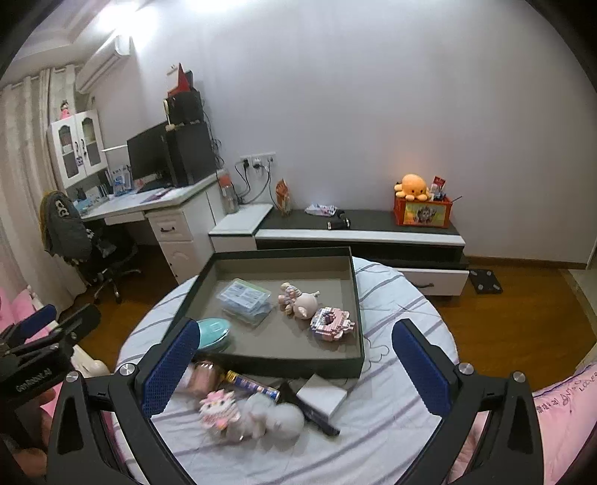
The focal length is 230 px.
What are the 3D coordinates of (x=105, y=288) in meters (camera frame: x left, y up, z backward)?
(1.840, -0.319, -1.672)

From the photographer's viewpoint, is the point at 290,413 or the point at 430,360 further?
the point at 290,413

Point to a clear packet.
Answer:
(244, 300)

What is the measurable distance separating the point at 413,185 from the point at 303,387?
1154 mm

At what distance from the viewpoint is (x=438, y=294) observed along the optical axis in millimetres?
1128

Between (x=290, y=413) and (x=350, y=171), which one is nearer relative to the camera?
(x=290, y=413)

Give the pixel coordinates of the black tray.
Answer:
[358, 299]

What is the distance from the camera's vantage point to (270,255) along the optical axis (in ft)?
1.472

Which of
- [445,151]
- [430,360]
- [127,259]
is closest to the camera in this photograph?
[430,360]

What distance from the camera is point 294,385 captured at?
0.268 metres

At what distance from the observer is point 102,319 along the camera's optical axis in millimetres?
1332

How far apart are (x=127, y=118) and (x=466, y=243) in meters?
2.934

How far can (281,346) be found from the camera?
322 millimetres

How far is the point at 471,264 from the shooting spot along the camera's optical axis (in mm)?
1366

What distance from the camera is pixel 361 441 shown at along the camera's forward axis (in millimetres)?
188

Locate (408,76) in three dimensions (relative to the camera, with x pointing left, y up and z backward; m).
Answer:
(-0.639, 1.010, -0.878)

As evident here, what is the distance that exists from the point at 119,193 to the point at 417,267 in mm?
2541

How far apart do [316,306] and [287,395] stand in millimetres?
145

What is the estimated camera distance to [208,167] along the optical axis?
4.351 ft
